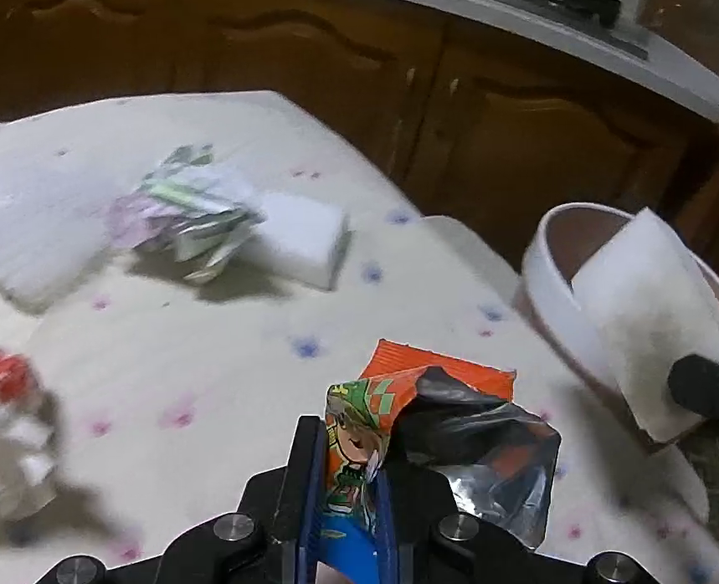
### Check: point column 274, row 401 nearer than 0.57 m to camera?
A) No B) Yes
B)

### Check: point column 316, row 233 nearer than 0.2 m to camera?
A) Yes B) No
B)

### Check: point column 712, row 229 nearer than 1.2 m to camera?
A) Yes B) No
A)

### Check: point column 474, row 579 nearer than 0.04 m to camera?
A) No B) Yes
A)

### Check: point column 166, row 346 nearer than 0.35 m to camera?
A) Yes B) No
A)

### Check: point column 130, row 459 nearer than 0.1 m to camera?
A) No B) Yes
A)

